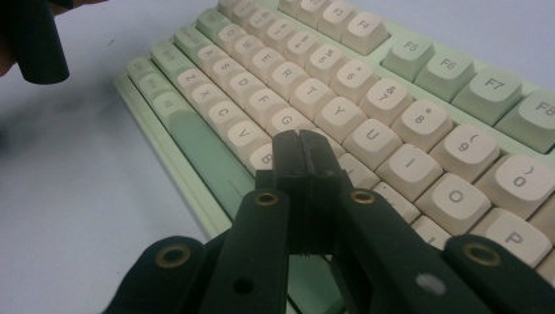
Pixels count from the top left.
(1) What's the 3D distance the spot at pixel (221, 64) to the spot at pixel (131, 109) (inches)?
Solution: 2.4in
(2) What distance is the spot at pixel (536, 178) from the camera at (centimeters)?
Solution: 9.2cm
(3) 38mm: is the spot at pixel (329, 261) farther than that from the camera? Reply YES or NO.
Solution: YES
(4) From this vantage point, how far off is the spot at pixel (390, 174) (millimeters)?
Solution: 108mm
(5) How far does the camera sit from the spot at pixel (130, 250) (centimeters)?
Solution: 14.7cm
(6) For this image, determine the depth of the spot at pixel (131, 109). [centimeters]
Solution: 17.1cm
